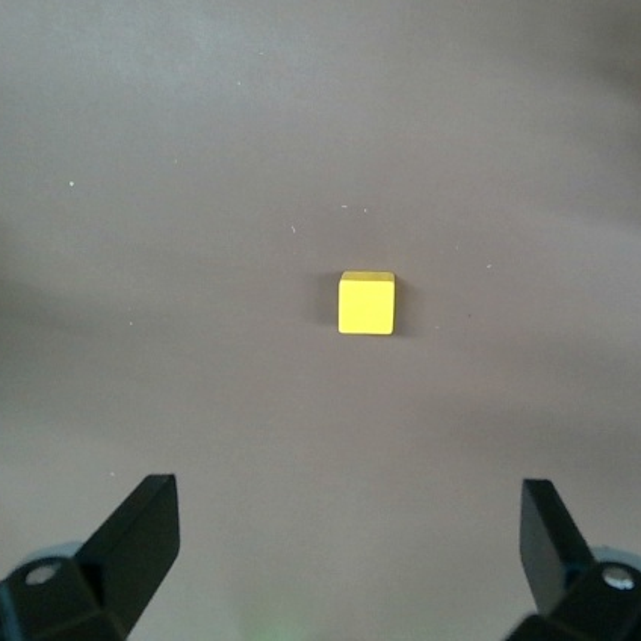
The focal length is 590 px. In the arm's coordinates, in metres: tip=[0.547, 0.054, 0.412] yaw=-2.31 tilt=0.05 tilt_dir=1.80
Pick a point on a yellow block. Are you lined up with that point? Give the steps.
Yellow block: at (368, 292)
Where the gripper would land: (390, 280)
Error right in the image ≈ -0.020 m
Error up in the image ≈ -0.010 m
Image right, in the arm's axes = (cos(yaw), sin(yaw)) = (cos(-2.31), sin(-2.31)) = (-0.674, -0.739)
Image up, in the arm's axes = (-sin(yaw), cos(yaw)) = (0.739, -0.674)
Move = error right · image right + error up · image up = -0.020 · (-0.674, -0.739) + (-0.010) · (0.739, -0.674) = (0.006, 0.022) m
Target = tip + move = (0.547, 0.054) + (0.006, 0.022) = (0.553, 0.076) m
Length of the move = √(0.006² + 0.022²) = 0.023 m
Lined up (within 0.02 m)? 0.023 ≥ 0.02, so no
